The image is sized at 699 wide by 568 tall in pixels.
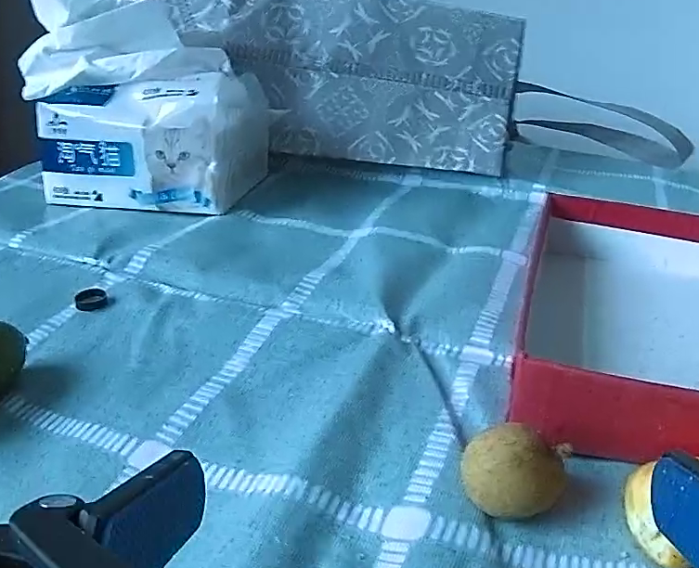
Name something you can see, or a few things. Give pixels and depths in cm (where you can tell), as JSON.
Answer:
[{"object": "grey patterned bag", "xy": [382, 91], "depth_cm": 49.1}, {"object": "brown round fruit", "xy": [512, 473], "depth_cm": 18.7}, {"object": "tissue pack", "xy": [150, 142], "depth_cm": 39.4}, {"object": "small black ring", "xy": [92, 300]}]

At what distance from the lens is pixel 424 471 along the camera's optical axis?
0.214 m

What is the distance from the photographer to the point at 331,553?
0.603 ft

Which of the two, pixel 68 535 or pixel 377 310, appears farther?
pixel 377 310

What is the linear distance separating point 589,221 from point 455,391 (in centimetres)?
16.5

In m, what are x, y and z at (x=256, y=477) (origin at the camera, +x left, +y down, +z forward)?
(0.030, 0.060, 0.211)

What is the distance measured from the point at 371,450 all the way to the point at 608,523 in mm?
80

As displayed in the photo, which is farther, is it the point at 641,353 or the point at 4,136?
the point at 4,136

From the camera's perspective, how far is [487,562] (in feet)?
0.586

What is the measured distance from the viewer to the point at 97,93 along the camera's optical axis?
409 mm

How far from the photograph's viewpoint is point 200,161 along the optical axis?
398mm

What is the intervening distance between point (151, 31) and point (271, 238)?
5.89 inches

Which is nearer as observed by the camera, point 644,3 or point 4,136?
point 644,3

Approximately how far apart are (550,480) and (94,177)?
0.338 meters

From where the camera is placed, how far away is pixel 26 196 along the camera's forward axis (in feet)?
1.445

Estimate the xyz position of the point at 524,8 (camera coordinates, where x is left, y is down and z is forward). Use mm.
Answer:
(-188, -306, 710)

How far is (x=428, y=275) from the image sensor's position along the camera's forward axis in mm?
347

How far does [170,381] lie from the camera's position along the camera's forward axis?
259mm
